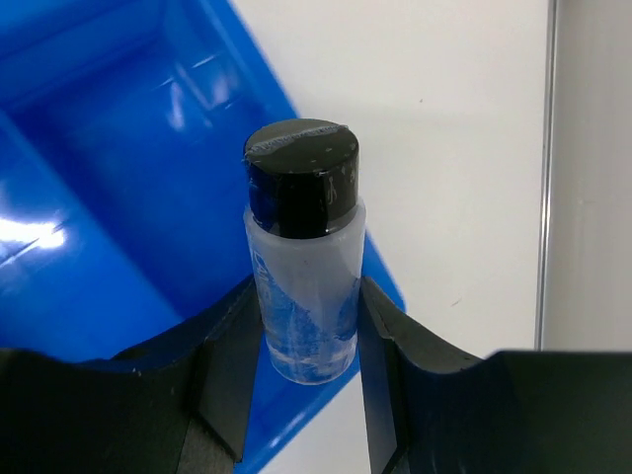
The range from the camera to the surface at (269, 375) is 0.195 metres.
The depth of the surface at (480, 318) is 0.352 metres.
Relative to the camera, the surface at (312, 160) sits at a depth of 0.092 metres.
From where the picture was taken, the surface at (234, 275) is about 0.238 metres away.
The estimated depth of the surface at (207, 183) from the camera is 0.225 metres.
